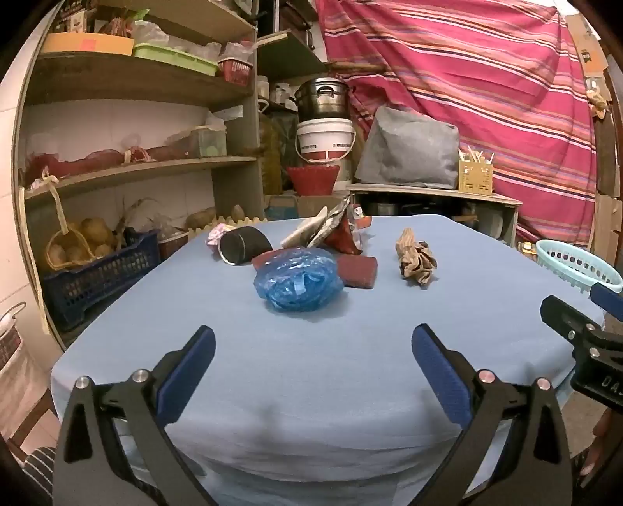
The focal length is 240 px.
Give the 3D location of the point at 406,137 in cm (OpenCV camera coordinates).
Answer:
(40.4, -50.2, 88.2)

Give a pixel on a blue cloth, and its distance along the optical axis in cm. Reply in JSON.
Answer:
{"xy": [311, 369], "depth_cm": 17.2}

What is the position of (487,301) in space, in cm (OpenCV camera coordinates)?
(20.8, 5.5, 22.6)

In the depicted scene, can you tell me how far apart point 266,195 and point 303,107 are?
1.690 feet

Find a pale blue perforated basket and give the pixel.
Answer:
(576, 266)

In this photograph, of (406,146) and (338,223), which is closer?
(338,223)

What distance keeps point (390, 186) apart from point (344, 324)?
0.920 metres

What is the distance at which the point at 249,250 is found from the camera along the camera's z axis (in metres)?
0.384

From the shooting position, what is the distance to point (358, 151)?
45.54 inches

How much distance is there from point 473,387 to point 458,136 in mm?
1093

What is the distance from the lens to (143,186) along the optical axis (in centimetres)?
66.3

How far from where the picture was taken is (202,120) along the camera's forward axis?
86.1 centimetres

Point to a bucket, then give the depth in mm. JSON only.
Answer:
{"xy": [325, 140], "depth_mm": 1062}

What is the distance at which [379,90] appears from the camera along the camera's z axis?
41.39 inches

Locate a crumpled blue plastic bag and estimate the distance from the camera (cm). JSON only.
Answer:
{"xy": [298, 282], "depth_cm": 21.6}

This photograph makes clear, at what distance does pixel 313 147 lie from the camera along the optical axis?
109.4cm

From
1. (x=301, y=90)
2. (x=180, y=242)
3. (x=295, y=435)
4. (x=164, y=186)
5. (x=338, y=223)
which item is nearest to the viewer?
(x=295, y=435)

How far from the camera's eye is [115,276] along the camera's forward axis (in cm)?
41.3

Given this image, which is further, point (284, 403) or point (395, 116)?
point (395, 116)

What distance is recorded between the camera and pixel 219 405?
0.447ft

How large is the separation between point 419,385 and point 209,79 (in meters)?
0.902
